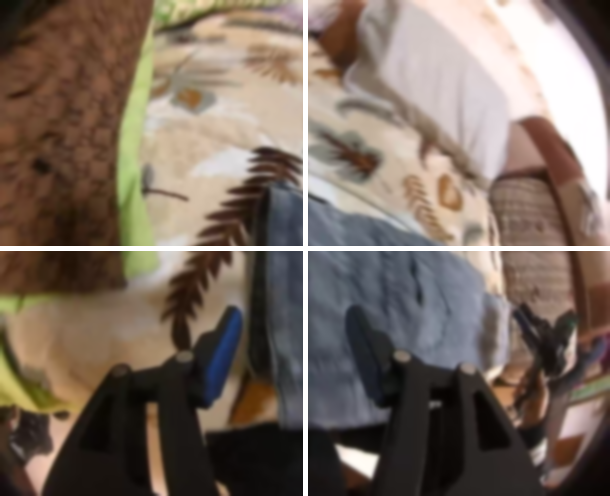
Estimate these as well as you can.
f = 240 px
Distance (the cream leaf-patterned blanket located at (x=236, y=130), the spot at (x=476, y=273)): 42.3 cm
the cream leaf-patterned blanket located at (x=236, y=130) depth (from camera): 22.6 cm
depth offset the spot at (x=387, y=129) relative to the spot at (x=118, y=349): 28.2 cm
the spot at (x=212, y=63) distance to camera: 24.5 cm
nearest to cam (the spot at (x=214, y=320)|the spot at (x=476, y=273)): the spot at (x=214, y=320)
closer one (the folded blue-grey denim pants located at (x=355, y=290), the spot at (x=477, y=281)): the folded blue-grey denim pants located at (x=355, y=290)
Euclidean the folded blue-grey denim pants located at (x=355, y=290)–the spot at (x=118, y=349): 18.9 cm
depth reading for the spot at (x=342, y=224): 19.6 cm
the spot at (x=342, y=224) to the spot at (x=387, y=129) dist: 34.1 cm
